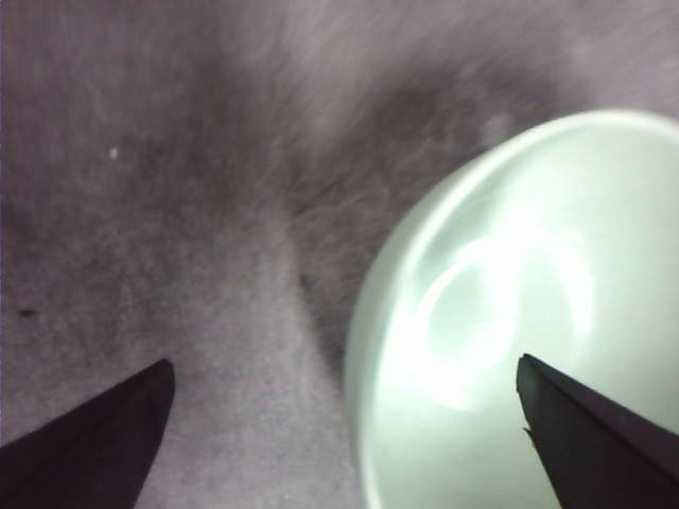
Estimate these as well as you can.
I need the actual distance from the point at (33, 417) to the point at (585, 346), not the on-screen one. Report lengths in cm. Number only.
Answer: 18
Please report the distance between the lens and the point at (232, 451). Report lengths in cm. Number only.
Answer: 15
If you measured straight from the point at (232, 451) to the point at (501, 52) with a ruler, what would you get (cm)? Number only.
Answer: 16
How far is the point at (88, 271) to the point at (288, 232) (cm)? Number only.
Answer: 6
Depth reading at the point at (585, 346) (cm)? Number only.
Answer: 17
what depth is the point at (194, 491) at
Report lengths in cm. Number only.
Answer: 14
